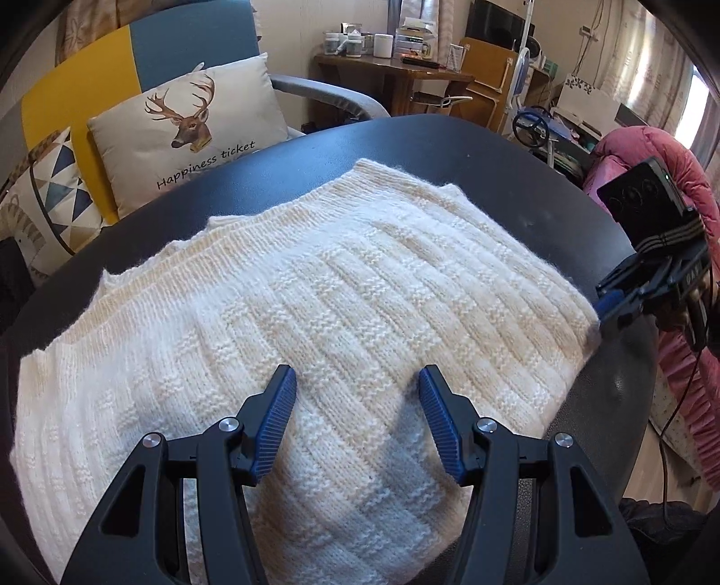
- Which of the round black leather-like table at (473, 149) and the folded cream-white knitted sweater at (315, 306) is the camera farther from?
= round black leather-like table
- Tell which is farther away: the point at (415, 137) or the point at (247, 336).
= point at (415, 137)
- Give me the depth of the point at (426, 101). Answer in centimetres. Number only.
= 87.8
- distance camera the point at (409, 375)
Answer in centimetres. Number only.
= 14.3
